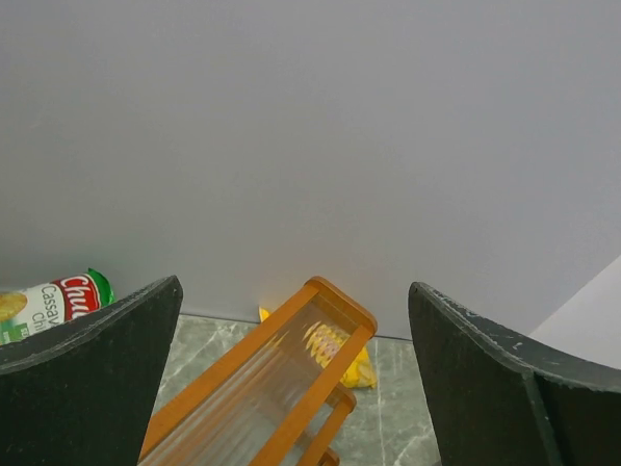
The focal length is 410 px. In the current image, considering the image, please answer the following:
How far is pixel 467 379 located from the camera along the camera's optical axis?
0.091 m

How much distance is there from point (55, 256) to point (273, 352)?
1.432 feet

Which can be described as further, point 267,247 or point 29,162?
point 267,247

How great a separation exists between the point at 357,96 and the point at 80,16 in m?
0.339

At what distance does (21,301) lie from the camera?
564 mm

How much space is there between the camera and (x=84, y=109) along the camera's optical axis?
51.1 centimetres

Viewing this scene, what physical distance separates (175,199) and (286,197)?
0.561 ft

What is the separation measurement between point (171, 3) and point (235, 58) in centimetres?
9.0

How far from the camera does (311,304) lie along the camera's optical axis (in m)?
0.522

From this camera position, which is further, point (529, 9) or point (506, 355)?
point (529, 9)

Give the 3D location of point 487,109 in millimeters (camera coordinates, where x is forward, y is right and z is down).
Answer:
(596, 259, -180)

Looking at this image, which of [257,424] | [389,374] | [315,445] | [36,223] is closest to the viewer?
[257,424]

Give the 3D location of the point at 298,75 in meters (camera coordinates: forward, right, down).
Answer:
(0.526, -0.016, -0.203)

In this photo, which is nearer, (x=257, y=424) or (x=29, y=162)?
(x=257, y=424)

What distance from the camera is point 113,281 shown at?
70.5 centimetres

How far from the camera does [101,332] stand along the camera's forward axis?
0.307ft

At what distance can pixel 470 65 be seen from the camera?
0.547 m

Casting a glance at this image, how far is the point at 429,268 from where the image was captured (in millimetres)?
813

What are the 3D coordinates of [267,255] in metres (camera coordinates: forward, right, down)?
(0.726, -0.076, 0.040)

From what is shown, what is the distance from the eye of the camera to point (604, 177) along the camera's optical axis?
706mm

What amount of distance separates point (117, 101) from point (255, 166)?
20.0cm

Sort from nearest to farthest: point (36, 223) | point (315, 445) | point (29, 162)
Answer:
point (315, 445) → point (29, 162) → point (36, 223)

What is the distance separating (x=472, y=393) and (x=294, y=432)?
12.56 inches
